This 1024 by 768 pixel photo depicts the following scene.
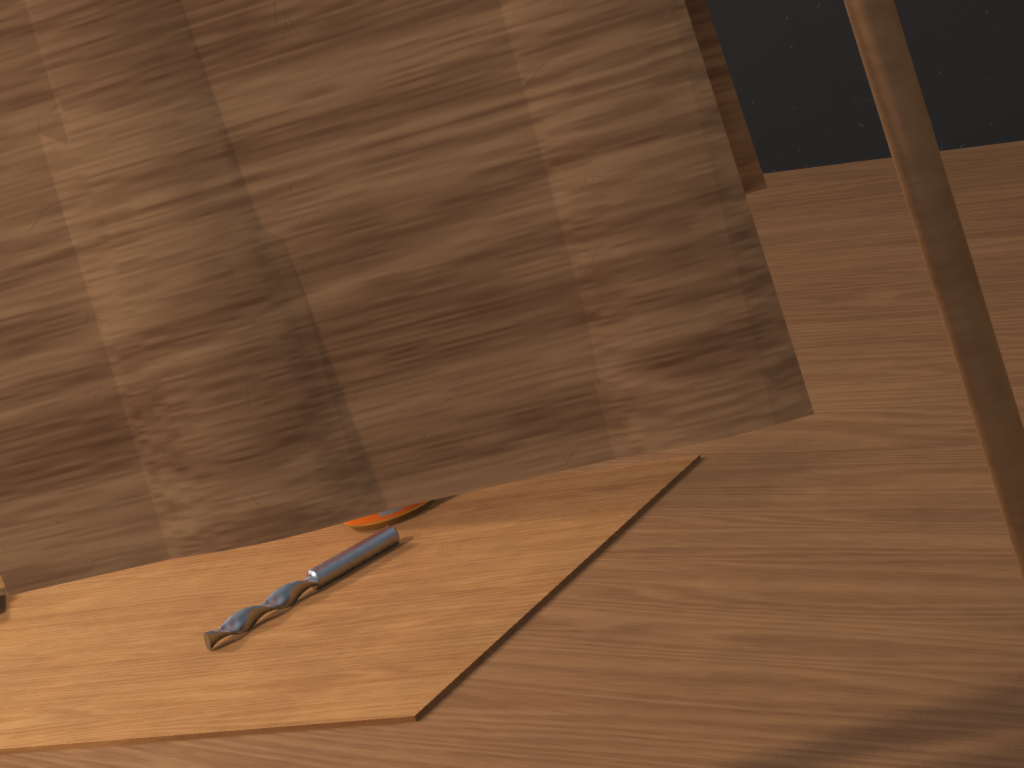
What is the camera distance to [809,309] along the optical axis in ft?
4.691

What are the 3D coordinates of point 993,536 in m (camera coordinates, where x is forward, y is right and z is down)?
(1.014, 0.187, 0.059)

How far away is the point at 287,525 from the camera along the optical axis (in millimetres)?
812

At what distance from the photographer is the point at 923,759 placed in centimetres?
84.7

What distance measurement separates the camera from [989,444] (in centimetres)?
74.7

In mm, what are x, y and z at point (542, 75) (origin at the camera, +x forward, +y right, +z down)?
(743, 9, -88)

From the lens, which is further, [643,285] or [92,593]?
[92,593]

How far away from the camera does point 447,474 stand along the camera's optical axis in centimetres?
79.4

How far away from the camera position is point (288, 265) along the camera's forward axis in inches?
30.99

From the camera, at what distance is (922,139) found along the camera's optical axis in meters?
0.724

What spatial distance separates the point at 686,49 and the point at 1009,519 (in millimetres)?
165

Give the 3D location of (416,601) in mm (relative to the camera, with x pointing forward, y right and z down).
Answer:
(1169, -43, 97)

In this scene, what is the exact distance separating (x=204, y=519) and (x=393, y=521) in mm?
474

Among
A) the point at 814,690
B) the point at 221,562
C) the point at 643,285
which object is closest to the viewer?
the point at 643,285

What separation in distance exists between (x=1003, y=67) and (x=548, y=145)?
940 millimetres

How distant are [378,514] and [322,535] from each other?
43 millimetres

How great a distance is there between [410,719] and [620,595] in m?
0.113

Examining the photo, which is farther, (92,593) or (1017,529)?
(92,593)

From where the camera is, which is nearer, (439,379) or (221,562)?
(439,379)

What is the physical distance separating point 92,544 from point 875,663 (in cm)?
28.5

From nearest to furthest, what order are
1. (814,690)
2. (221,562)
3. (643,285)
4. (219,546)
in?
(643,285), (219,546), (814,690), (221,562)

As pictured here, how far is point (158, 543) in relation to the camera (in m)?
0.834

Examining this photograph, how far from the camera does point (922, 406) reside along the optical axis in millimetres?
1199
